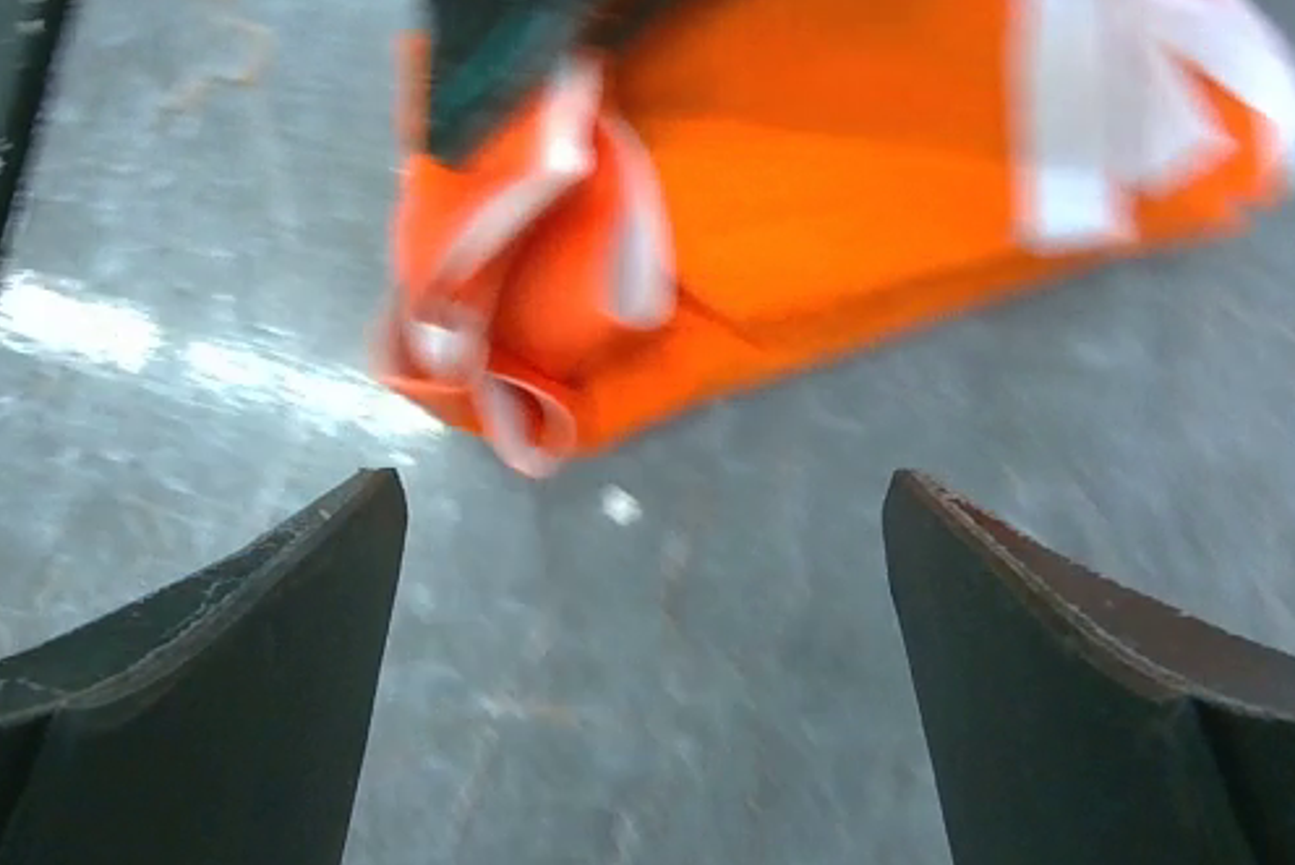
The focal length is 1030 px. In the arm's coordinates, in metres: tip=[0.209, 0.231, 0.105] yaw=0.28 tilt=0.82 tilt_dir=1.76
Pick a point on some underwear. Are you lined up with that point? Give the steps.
Underwear: at (959, 77)
Where the gripper would land if it went straight down: (611, 443)
Error right in the picture ≈ 0.067 m
Error up in the picture ≈ 0.075 m
Picture right, in the arm's axes = (cos(yaw), sin(yaw)) = (cos(0.28), sin(0.28)) = (0.961, 0.276)
Picture up, in the arm's axes = (-sin(yaw), cos(yaw)) = (-0.276, 0.961)
Move = error right * picture right + error up * picture up = 0.067 * (0.961, 0.276) + 0.075 * (-0.276, 0.961) = (0.044, 0.091) m
Goal = tip + move = (0.209, 0.231) + (0.044, 0.091) = (0.253, 0.322) m
Distance to move = sqrt(0.044^2 + 0.091^2) = 0.101 m
Lined up (within 0.02 m)? 0.101 >= 0.02, so no
